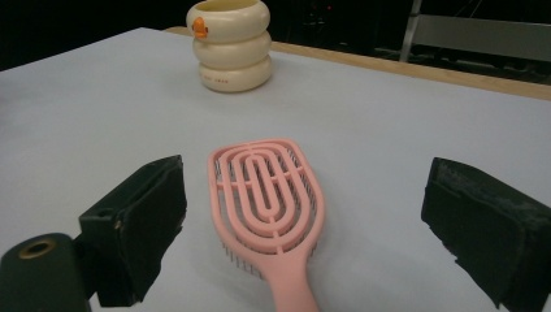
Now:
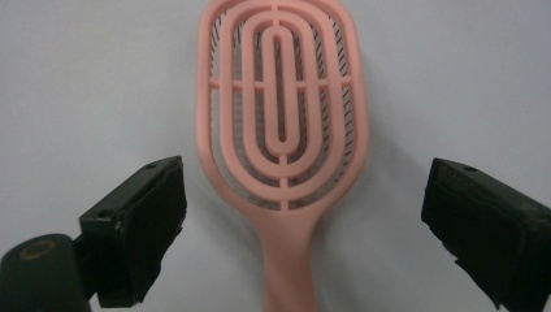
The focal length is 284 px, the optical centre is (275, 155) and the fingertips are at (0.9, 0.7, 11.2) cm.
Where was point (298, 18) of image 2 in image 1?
[266, 150]
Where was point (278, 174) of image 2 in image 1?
[271, 229]
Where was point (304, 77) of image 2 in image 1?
[275, 174]
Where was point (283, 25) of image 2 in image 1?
[257, 154]
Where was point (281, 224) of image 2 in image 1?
[280, 262]
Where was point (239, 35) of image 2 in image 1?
[231, 164]
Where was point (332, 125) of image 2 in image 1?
[298, 194]
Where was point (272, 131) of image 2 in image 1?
[261, 205]
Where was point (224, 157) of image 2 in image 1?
[231, 224]
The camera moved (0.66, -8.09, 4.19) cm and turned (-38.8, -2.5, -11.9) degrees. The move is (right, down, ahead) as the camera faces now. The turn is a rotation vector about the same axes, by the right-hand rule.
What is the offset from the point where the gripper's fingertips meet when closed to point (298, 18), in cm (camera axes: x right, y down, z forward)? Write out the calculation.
Match in image 1: (266, 150)
Lens distortion: small
Corrected for the turn = (266, 150) rotated by (38.8, 2.5, 11.9) degrees = (304, -81)
Parallax in y = -81 - 18 = -99 px
Pixels from centre = -81 - 155 = -236 px
Depth = (focal length · move down - pixels from centre · move ahead) / parallax = (284 · (-8.09) - (-236) · 4.19) / (-99) = (-2297.56 - (-988.84)) / (-99) = -1308.72 / (-99) = 13.2 cm
Right of the camera = (x - centre x) · depth / focal length = (298 - 275) · 13.2 / 284 = 1.1 cm
Down from the camera = (y - centre y) · depth / focal length = (18 - 155) · 13.2 / 284 = -6.4 cm
From the fingertips = (right, down, depth) - fingertips = (1.1, -6.4, 13.2) - (0.9, 0.7, 11.2) = (0.2, -7.1, 2.0) cm
Is that point where the fingertips would close? no
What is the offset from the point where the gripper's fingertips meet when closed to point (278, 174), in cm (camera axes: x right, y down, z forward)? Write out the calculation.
Match in image 1: (271, 229)
Lens distortion: small
Corrected for the turn = (271, 229) rotated by (38.8, 2.5, 11.9) degrees = (289, 28)
Parallax in y = 28 - 174 = -146 px
Pixels from centre = 28 - 155 = -127 px
Depth = (focal length · move down - pixels from centre · move ahead) / parallax = (284 · (-8.09) - (-127) · 4.19) / (-146) = (-2297.56 - (-532.13)) / (-146) = -1765.43 / (-146) = 12.1 cm
Right of the camera = (x - centre x) · depth / focal length = (278 - 275) · 12.1 / 284 = 0.1 cm
Down from the camera = (y - centre y) · depth / focal length = (174 - 155) · 12.1 / 284 = 0.8 cm
From the fingertips = (right, down, depth) - fingertips = (0.1, 0.8, 12.1) - (0.9, 0.7, 11.2) = (-0.8, 0.1, 0.9) cm
Is that point where the fingertips would close? maybe
